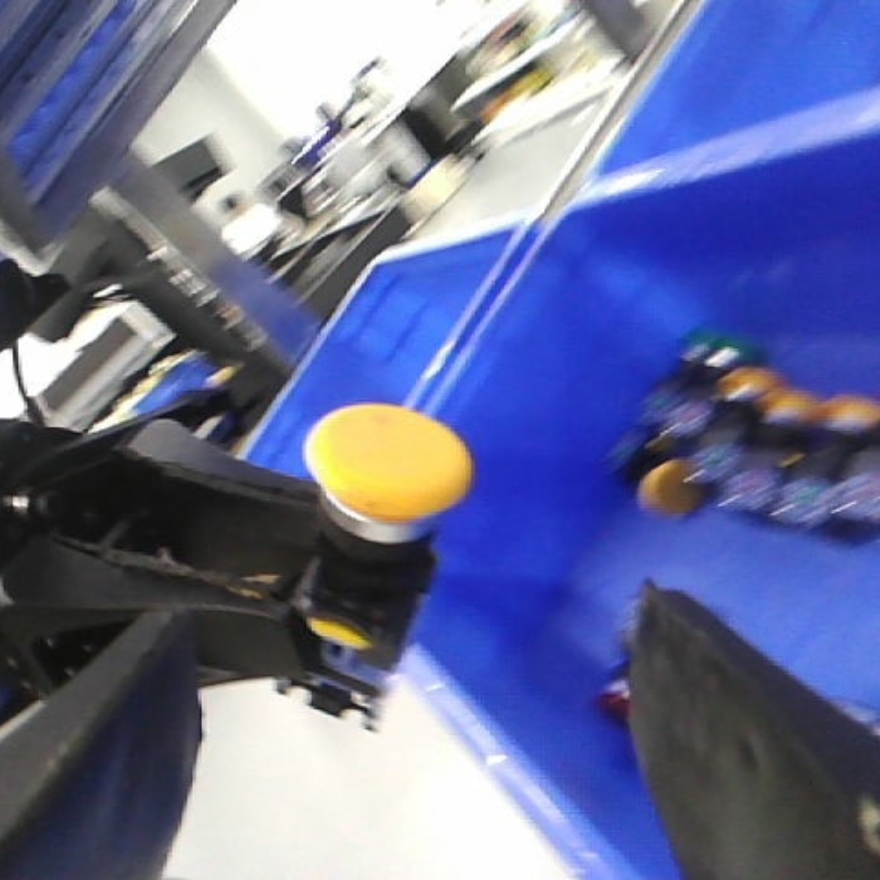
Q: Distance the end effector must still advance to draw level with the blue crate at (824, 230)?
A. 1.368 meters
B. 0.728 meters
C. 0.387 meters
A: C.
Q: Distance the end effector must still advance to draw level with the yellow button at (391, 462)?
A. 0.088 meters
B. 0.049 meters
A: A.
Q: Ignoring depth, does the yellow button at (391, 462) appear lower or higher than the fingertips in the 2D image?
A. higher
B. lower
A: A.
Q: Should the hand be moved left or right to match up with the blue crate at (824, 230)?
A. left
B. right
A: B.
